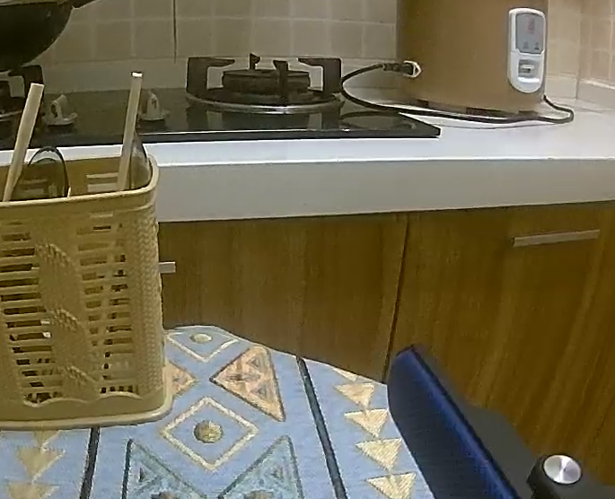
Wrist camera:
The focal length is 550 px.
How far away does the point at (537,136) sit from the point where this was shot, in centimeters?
65.0

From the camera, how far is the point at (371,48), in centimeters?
105.1

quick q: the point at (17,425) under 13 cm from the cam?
No.

